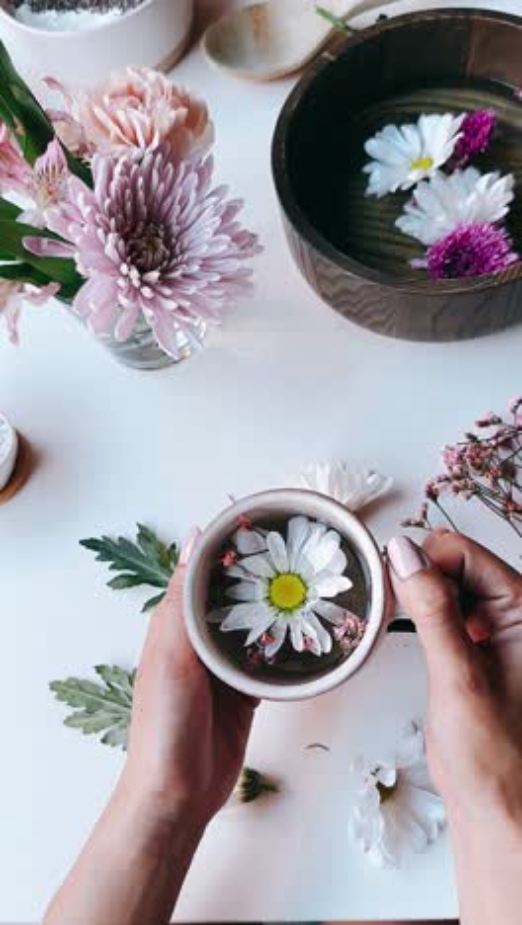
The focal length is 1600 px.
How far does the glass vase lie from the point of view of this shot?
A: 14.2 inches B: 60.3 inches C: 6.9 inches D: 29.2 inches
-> D
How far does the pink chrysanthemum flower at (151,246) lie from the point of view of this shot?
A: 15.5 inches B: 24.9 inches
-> B
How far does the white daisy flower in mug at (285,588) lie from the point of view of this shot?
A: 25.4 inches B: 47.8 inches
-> A
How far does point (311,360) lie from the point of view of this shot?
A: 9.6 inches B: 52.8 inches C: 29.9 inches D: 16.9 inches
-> C
